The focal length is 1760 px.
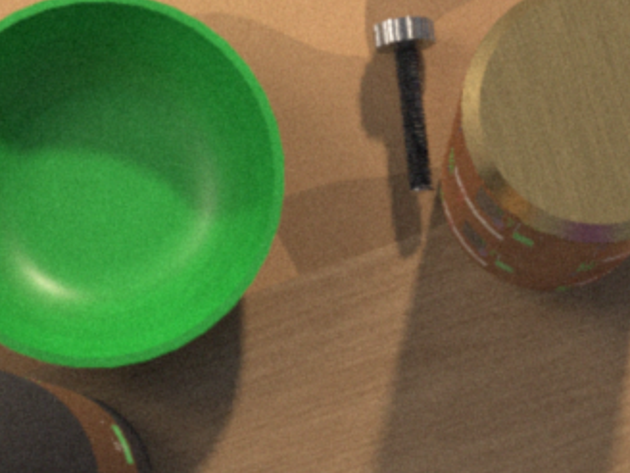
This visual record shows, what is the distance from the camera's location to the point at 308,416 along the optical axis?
545 mm

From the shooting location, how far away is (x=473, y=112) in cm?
43.4

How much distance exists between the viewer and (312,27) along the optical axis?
0.563 metres

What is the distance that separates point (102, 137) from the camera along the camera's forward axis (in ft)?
1.820

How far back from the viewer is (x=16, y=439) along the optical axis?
386 mm

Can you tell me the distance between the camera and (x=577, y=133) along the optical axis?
1.415 feet
